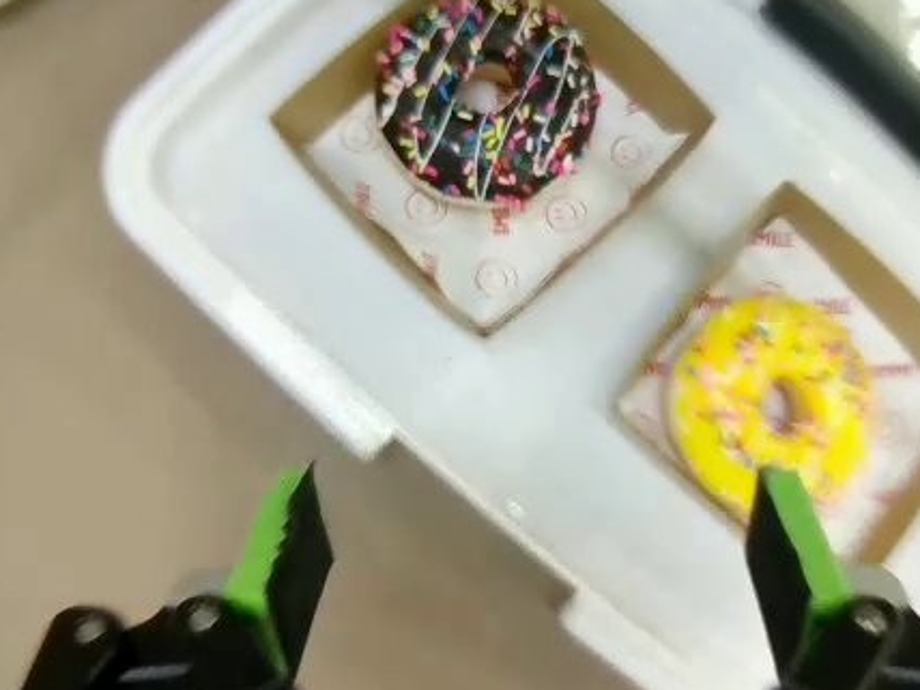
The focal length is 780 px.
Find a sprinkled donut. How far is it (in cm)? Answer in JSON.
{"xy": [473, 155], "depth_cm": 30.1}
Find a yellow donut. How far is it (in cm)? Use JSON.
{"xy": [762, 345], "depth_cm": 30.0}
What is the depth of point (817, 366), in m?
0.30
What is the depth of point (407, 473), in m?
0.31
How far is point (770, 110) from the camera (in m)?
0.36
